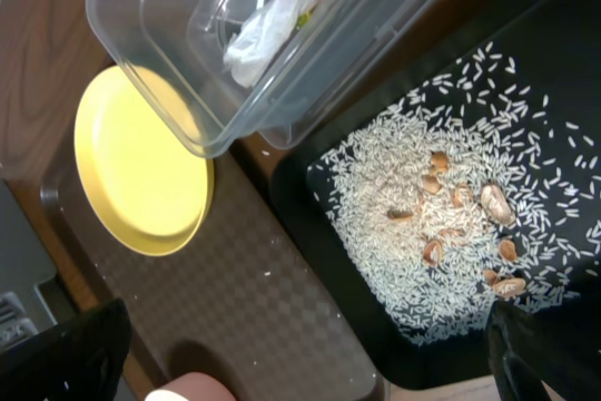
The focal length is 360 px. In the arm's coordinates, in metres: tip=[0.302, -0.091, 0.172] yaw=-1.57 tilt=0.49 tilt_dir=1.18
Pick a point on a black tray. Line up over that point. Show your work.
Black tray: at (569, 29)
Going straight down, the gripper lands at: (418, 192)
Offset right in the image ≈ 0.073 m
Offset up in the image ≈ 0.099 m
Image right, in the arm's axes = (cos(yaw), sin(yaw)) = (cos(-1.57), sin(-1.57)) = (0.001, -1.000)
Image up, in the arm's axes = (-sin(yaw), cos(yaw)) = (1.000, 0.001)
Move = offset right · image right + offset up · image up = 0.073 · (0.001, -1.000) + 0.099 · (1.000, 0.001) = (0.099, -0.073) m
Target = tip + move = (0.302, -0.091) + (0.099, -0.073) = (0.401, -0.164) m
Length of the move = √(0.099² + (-0.073)²) = 0.123 m
Lined up already (within 0.02 m)? 0.123 ≥ 0.02, so no
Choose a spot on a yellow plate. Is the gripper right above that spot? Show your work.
Yellow plate: at (146, 179)
Going straight down, the gripper lands at: (418, 192)
Offset right in the image ≈ -0.271 m
Offset up in the image ≈ -0.015 m (measured parallel to the ground, though from here the point appears above the landing spot)
Image right, in the arm's axes = (cos(yaw), sin(yaw)) = (cos(-1.57), sin(-1.57)) = (0.001, -1.000)
Image up, in the arm's axes = (-sin(yaw), cos(yaw)) = (1.000, 0.001)
Move = offset right · image right + offset up · image up = -0.271 · (0.001, -1.000) + (-0.015) · (1.000, 0.001) = (-0.015, 0.271) m
Target = tip + move = (0.302, -0.091) + (-0.015, 0.271) = (0.287, 0.180) m
Length of the move = √((-0.015)² + 0.271²) = 0.271 m
Lined up (within 0.02 m)? 0.271 ≥ 0.02, so no
